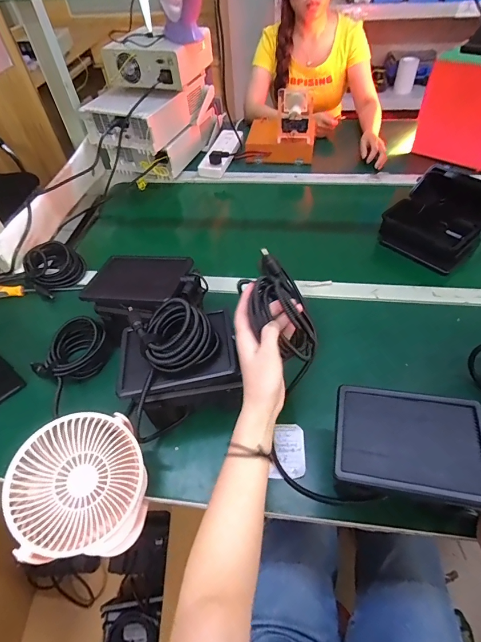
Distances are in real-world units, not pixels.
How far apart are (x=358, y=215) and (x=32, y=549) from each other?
4.690ft

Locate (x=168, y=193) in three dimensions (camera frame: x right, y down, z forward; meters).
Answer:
(-0.212, -0.377, 1.044)

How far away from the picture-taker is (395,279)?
856 millimetres

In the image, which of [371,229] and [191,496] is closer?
[191,496]

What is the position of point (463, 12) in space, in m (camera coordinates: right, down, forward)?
(1.087, -1.508, 1.695)

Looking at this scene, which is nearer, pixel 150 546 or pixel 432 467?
pixel 432 467

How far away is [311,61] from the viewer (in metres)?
1.179

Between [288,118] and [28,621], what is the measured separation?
4.993 ft

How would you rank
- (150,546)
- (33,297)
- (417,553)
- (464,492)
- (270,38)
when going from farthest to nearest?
(270,38), (150,546), (33,297), (417,553), (464,492)

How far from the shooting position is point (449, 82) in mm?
840

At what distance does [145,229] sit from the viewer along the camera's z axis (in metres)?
1.098

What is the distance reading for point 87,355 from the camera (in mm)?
626

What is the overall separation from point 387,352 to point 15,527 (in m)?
0.579

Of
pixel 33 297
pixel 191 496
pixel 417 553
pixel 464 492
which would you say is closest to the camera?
pixel 464 492

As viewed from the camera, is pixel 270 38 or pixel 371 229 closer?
pixel 371 229

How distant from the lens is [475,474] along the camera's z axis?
1.220 ft

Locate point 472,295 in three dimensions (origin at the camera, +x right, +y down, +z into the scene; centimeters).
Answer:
(43.7, -4.9, 66.0)

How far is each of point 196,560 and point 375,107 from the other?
1243mm

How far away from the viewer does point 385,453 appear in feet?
1.300

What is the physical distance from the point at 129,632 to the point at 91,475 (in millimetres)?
725

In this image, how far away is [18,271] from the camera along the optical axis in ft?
2.555

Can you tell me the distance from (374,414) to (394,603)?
0.351m

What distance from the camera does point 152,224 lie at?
109.5cm
